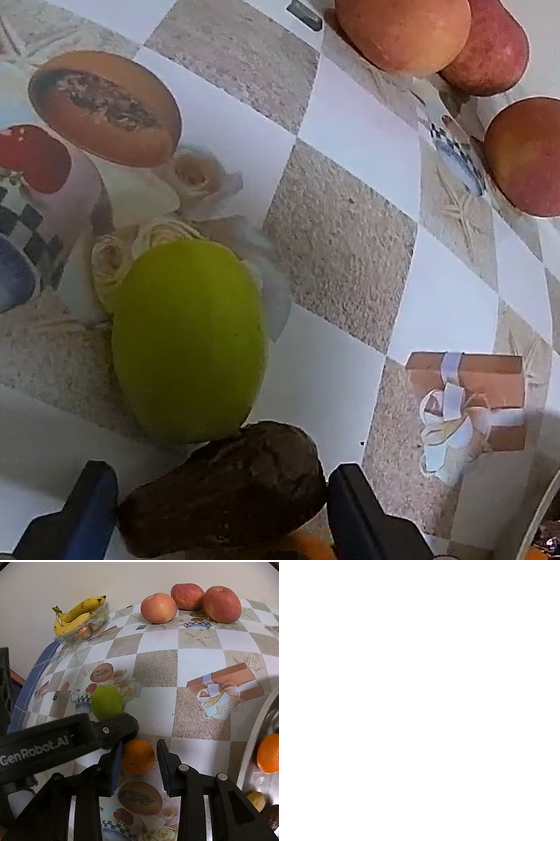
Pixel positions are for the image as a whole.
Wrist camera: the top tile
> What's the depth of the green mango near [189, 341] in this frame? Round it.
11 cm
> What's the depth of the dark brown avocado near [225, 504] in this frame? Round it.
11 cm
> The green mango near [189, 341]: how wide? Round it.
4 cm
